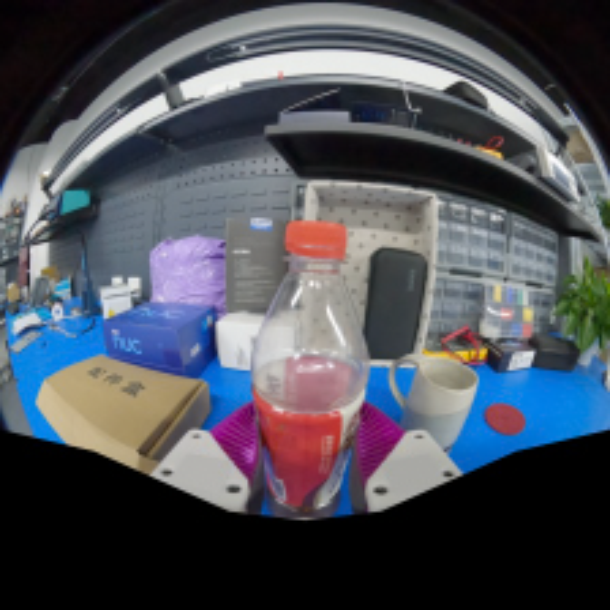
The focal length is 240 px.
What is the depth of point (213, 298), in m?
0.495
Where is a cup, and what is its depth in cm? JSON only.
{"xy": [442, 390], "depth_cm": 19.0}
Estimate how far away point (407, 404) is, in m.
0.236
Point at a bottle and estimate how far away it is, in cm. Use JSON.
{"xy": [309, 358], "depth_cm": 9.4}
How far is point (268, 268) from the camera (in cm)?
47.7
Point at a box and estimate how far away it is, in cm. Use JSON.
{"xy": [132, 415], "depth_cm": 17.0}
